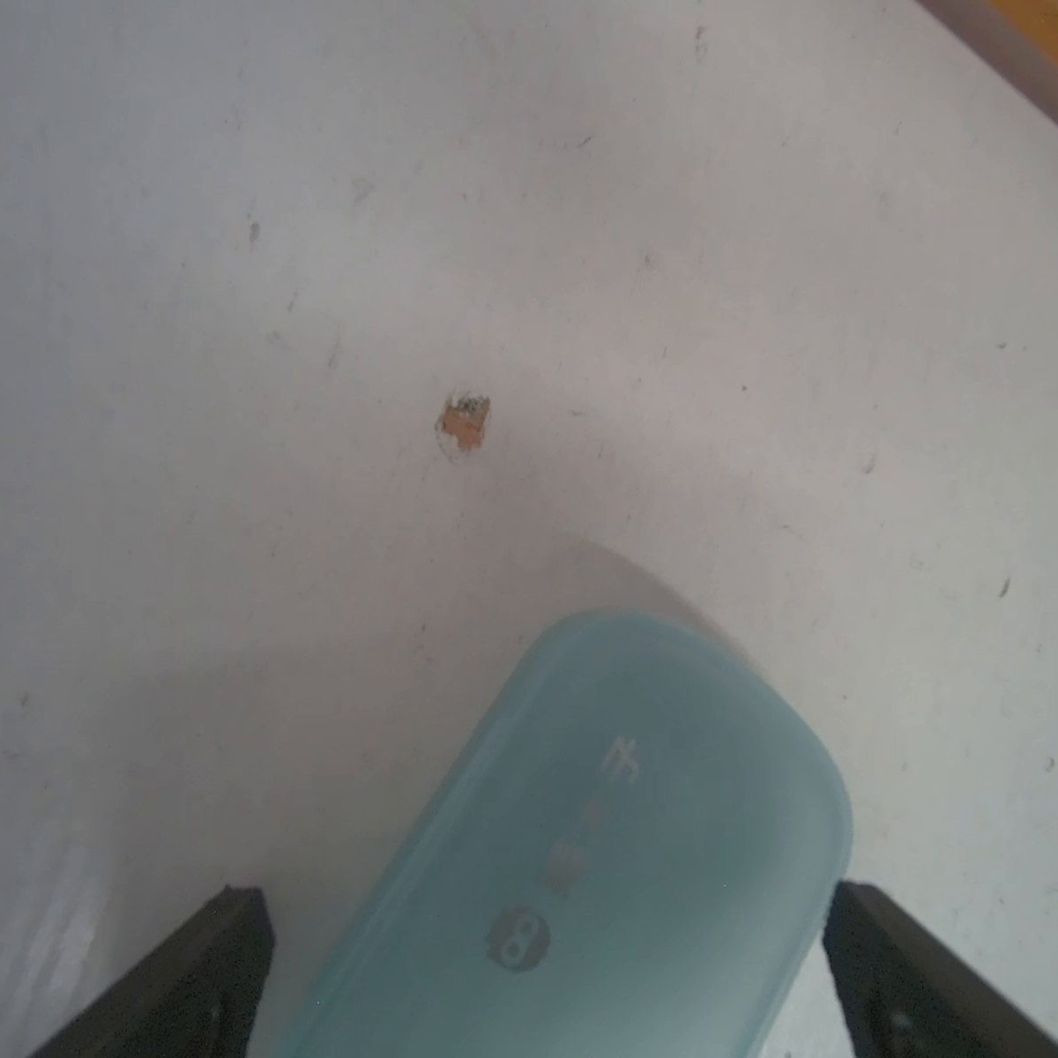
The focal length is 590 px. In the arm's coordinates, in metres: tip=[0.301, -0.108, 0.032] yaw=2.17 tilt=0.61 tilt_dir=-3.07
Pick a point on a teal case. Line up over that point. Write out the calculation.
Teal case: at (599, 901)
Going straight down, the gripper lands at: (496, 867)
Gap right in the image ≈ 0.020 m
Gap up in the image ≈ -0.009 m
Image right, in the arm's axes = (cos(yaw), sin(yaw)) = (cos(2.17), sin(2.17)) = (-0.564, 0.826)
Image up, in the arm's axes = (-sin(yaw), cos(yaw)) = (-0.826, -0.564)
Move = gap right × image right + gap up × image up = 0.020 × (-0.564, 0.826) + (-0.009) × (-0.826, -0.564) = (-0.004, 0.022) m
Target = tip + move = (0.301, -0.108) + (-0.004, 0.022) = (0.297, -0.086) m
Distance to move = √((-0.004)² + 0.022²) = 0.022 m
Lined up before moving (within 0.02 m)? 0.022 ≥ 0.02, so no
